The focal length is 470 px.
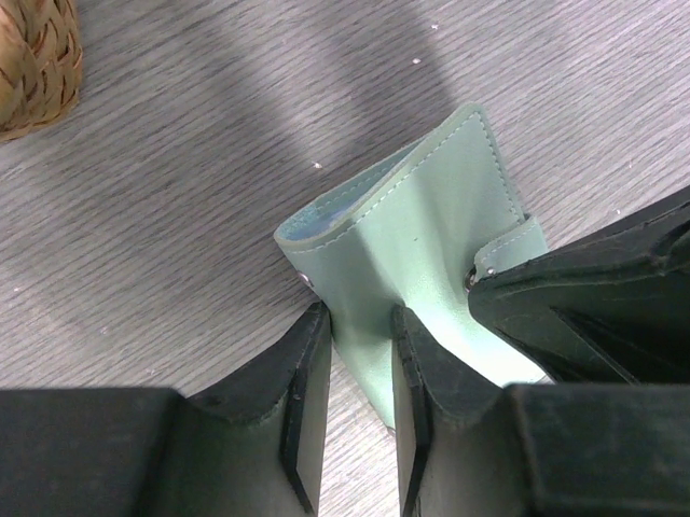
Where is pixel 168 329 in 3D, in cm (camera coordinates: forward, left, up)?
(14.1, 5.2, -2.1)

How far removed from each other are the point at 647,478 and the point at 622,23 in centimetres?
18.8

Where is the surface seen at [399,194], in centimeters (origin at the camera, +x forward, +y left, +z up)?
(13.1, -1.5, 1.8)

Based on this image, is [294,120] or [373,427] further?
[373,427]

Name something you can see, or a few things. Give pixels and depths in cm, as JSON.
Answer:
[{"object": "wallet", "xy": [417, 214], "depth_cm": 13.5}, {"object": "pale blue strip", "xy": [326, 221], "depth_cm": 14.1}]

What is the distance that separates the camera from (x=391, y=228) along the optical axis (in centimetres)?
13.3

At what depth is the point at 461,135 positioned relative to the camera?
13.4cm

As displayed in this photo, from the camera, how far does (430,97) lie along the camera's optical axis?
149 millimetres

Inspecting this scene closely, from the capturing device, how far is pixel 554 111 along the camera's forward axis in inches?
6.51

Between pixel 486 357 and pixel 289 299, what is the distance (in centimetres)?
7.2

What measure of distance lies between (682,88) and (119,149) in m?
0.211

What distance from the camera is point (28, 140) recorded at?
0.117 meters

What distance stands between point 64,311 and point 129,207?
1.34 inches

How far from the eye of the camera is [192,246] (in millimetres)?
137

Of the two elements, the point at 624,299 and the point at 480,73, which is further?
the point at 480,73

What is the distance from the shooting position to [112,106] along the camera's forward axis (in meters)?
0.121

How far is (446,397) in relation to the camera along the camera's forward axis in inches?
2.94

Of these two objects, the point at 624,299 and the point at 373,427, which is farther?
the point at 373,427
